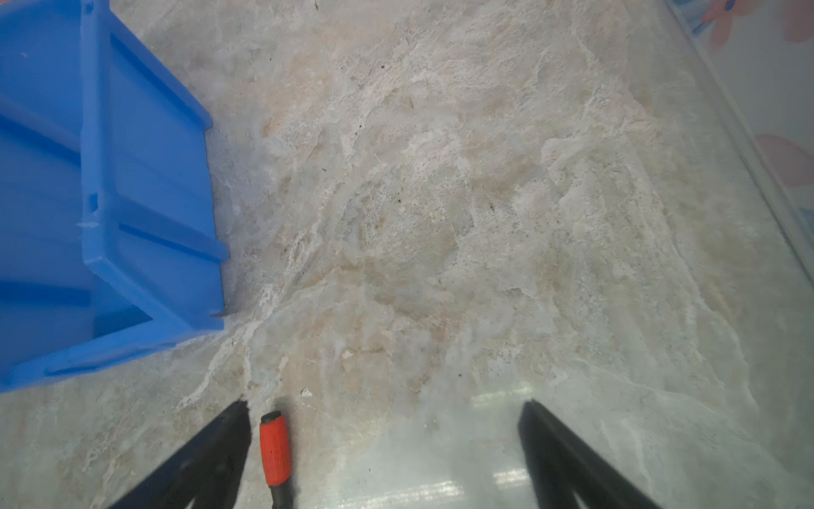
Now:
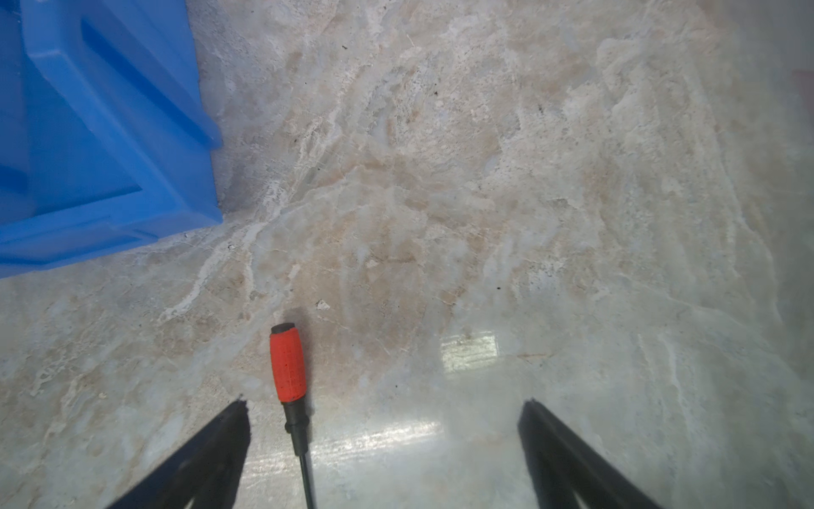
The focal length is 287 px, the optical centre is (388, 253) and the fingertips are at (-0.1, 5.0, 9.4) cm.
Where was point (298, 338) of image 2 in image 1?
[284, 425]
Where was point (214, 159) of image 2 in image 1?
[223, 269]
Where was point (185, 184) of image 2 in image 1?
[191, 305]
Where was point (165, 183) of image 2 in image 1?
[172, 318]
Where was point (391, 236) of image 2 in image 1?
[363, 328]
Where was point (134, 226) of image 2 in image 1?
[153, 344]
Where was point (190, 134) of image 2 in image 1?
[202, 258]
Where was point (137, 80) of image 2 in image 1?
[156, 244]
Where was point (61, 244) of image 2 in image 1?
[106, 357]
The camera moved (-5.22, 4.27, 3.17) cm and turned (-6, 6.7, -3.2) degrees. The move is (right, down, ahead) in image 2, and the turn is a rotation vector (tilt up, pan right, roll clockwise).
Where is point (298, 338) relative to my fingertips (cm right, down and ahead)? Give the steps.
Same point in image 1: (284, 425)
Lens distortion: small
Corrected for the turn = (284, 425) rotated by (6, -6.7, 3.2) degrees = (242, 387)
Shift in x = 242 − 298 = -56 px
Pixels from centre = 242 − 388 = -146 px
Depth = (focal length × move right − pixels from centre × move ahead) / shift = (287 × (-5.22) − (-146) × 3.17) / (-56) = (-1498.14 − (-462.82)) / (-56) = -1035.32 / (-56) = 18.5 cm
Right of the camera ≈ -5.8 cm
Down from the camera ≈ 5.2 cm
Offset = (right, down, depth) − fingertips = (-5.8, 5.2, 18.5) − (-0.1, 5.0, 9.4) = (-5.7, 0.2, 9.1) cm
Between the fingers? no
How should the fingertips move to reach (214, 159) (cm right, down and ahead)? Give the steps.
Same point in image 1: (223, 269)
Lens distortion: small, but non-square pixels can throw off triangulation
Depth by eye ≈ 20.7 cm
Right of the camera ≈ -12.5 cm
Down from the camera ≈ -6.4 cm
Offset = (right, down, depth) − fingertips = (-12.5, -6.4, 20.7) − (-0.1, 5.0, 9.4) = (-12.4, -11.4, 11.3) cm
Between the fingers? no
